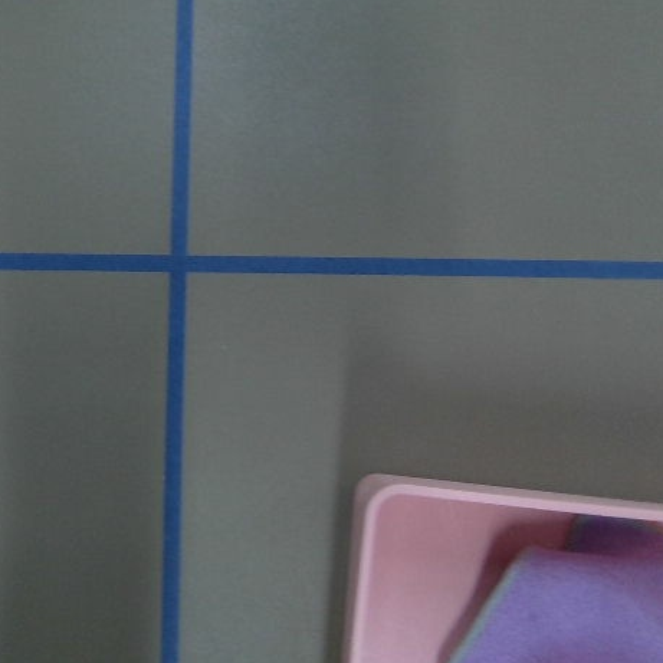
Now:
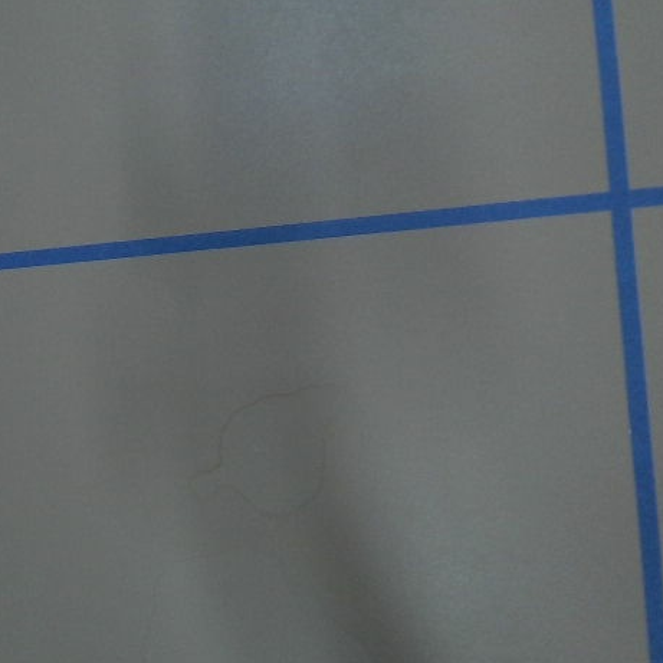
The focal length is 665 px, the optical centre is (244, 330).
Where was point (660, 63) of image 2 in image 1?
[223, 149]
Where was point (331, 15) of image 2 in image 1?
out of view
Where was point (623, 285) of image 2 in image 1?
[170, 341]
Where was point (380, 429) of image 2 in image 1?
out of view
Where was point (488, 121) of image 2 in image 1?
[73, 180]
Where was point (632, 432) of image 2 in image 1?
[163, 476]
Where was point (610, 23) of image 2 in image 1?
[186, 109]
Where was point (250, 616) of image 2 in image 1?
out of view
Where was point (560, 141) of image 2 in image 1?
[132, 206]
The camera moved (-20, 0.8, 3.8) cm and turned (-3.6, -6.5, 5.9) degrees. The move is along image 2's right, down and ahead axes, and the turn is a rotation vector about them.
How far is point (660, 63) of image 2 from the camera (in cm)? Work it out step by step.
Same point in image 1: (223, 149)
Lens distortion: small
Without the rotation = (223, 149) rotated by (3.6, 6.5, -5.9) degrees = (278, 102)
Shift in x = 278 - 660 = -382 px
Pixels from centre = 278 - 244 = 34 px
Depth = (focal length * move right - pixels from centre * move ahead) / shift = (665 * (-20) - 34 * 3.8) / (-382) = (-13300 - 129.2) / (-382) = -13429.2 / (-382) = 35.2 cm
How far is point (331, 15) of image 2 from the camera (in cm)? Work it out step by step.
Same point in image 1: out of view, so can't triangulate
Depth ~ 37.6 cm
